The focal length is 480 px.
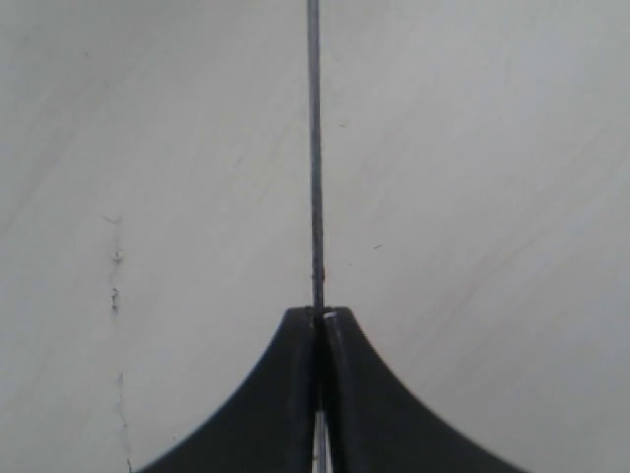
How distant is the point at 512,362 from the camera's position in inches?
9.95

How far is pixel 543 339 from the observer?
0.816 feet

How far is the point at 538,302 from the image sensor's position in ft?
0.802

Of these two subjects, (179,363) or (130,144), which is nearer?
(130,144)

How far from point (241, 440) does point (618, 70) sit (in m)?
0.234

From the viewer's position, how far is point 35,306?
273 mm

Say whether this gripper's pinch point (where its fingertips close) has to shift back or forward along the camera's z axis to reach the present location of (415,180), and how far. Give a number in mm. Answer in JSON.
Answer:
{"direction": "forward", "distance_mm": 117}

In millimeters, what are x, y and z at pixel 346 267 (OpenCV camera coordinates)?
(17, 28, 250)

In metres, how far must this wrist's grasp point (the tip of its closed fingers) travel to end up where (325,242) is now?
0.130

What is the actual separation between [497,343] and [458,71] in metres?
0.138

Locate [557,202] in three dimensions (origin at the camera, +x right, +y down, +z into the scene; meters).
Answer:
(0.117, -0.006, 0.233)

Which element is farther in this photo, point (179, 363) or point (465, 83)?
point (179, 363)

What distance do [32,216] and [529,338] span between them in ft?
0.876

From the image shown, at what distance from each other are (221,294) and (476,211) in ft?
0.454

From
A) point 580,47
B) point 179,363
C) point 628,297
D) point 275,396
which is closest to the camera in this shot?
point 275,396

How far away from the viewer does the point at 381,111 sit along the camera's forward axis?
0.759 feet

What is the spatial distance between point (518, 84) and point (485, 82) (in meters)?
0.015

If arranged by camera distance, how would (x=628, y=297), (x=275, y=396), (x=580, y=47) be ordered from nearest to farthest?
(x=275, y=396), (x=580, y=47), (x=628, y=297)

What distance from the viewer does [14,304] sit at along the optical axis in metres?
0.274

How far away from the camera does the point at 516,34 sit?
0.220m

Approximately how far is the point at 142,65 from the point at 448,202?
16.3 centimetres

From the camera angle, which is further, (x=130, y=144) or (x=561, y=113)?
(x=130, y=144)

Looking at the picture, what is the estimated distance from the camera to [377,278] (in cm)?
25.0

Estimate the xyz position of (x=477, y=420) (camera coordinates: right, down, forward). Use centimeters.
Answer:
(8.8, 11.0, 26.2)

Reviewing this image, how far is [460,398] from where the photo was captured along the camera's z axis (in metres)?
0.260

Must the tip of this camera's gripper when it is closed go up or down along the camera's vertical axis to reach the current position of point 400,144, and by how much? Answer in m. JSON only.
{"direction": "up", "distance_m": 0.066}

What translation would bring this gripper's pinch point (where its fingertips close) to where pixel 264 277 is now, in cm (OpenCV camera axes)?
(-2.8, 0.2, 13.7)
